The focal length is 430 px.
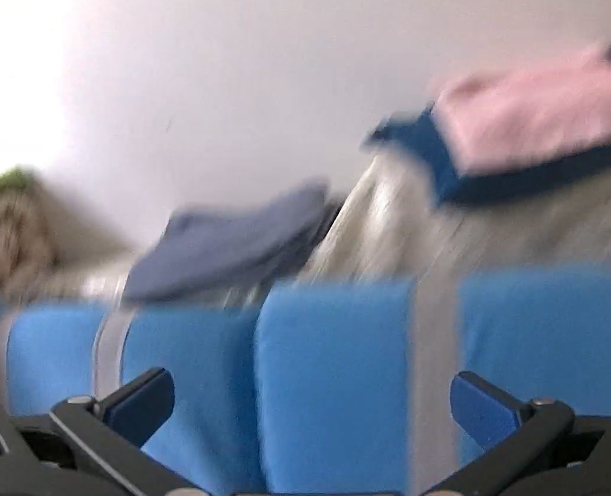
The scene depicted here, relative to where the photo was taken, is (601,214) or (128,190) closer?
(601,214)

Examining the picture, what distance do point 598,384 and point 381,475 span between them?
8.08 inches

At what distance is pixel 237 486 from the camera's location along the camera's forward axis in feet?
1.324

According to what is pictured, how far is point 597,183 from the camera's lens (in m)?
0.360

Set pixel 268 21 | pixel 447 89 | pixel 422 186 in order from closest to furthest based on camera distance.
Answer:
pixel 422 186 < pixel 447 89 < pixel 268 21

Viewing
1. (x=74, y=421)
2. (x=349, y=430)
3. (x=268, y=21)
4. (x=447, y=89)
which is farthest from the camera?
(x=268, y=21)

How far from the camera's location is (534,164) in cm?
34.4

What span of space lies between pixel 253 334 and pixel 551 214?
0.336 metres

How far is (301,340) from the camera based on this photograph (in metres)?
0.395

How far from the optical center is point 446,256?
431mm

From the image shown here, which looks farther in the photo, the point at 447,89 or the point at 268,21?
the point at 268,21

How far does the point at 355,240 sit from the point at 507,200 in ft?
0.549

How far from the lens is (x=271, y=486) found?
1.286 feet

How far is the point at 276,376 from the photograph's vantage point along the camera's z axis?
1.303 feet

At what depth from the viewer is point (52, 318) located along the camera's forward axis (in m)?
0.494

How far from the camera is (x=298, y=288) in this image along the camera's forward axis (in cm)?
44.3

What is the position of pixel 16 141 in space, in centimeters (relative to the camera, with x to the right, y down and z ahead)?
(-62.2, -23.7, 77.4)

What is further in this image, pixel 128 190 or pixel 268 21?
pixel 128 190

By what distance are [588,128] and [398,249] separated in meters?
0.229

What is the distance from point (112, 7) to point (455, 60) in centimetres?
57.5

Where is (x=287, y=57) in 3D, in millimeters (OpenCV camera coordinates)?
(-27, -274, 587)

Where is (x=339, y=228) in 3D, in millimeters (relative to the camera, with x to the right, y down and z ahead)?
(36, -21, 471)

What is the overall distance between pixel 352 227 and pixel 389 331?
136 millimetres
